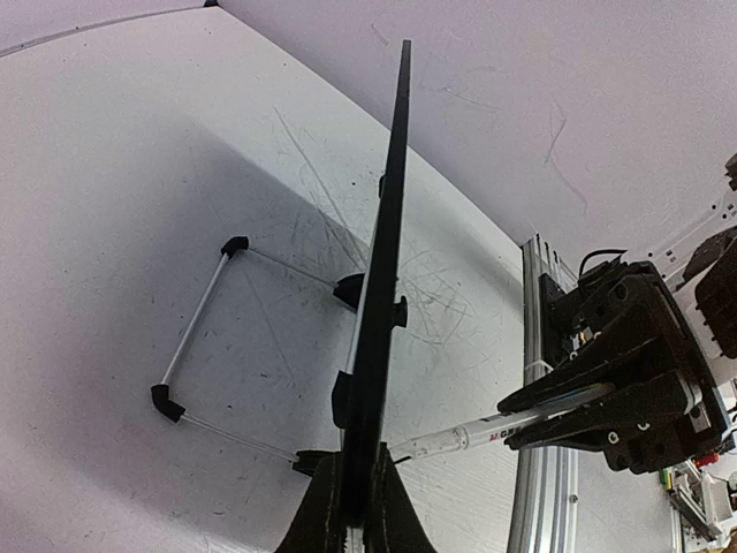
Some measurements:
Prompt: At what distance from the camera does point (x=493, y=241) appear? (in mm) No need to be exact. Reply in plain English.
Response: The camera's distance to point (x=493, y=241) comes out to 609 millimeters.

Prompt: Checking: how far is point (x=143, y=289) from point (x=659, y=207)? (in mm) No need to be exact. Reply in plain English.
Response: From point (x=143, y=289) to point (x=659, y=207) it is 771 millimeters.

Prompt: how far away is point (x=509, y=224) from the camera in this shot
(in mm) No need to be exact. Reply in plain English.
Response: Seen from the camera, point (x=509, y=224) lies at a depth of 678 millimeters.

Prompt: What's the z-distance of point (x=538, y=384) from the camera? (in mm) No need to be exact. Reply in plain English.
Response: The distance from the camera to point (x=538, y=384) is 142 millimeters.

